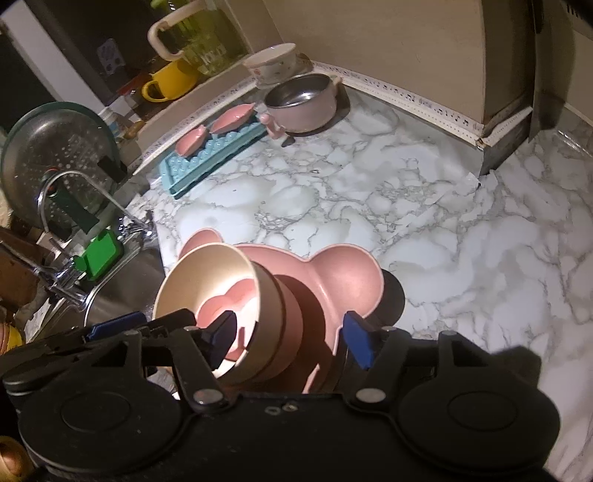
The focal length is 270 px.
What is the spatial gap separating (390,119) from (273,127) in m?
0.191

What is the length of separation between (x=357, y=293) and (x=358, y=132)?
0.982ft

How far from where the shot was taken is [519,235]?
237mm

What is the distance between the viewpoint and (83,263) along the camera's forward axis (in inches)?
19.29

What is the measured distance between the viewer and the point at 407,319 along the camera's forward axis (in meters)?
0.250

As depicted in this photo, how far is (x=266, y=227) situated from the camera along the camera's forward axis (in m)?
0.378

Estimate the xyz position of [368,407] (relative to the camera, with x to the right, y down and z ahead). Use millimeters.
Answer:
(18, 35, 53)

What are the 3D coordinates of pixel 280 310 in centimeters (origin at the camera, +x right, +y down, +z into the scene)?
(-0.7, 4.3, 20.1)

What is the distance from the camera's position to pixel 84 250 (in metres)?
0.527

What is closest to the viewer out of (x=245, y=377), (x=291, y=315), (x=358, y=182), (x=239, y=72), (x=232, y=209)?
(x=245, y=377)

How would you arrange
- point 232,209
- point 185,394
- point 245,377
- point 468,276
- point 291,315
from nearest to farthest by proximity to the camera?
point 185,394, point 245,377, point 291,315, point 468,276, point 232,209

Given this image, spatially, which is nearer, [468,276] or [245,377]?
[245,377]

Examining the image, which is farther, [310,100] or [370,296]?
[310,100]

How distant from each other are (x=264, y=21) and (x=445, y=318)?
638 millimetres

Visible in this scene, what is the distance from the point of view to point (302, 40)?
439 mm

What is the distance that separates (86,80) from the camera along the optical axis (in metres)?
0.410

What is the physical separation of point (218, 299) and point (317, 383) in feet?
0.370

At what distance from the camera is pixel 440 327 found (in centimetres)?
23.3

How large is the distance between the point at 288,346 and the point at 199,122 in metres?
0.522

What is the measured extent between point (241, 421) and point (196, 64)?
630mm

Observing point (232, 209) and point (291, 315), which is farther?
point (232, 209)

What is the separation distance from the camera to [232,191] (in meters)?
0.447

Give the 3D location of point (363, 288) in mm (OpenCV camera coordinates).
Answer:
(61, 31, 228)
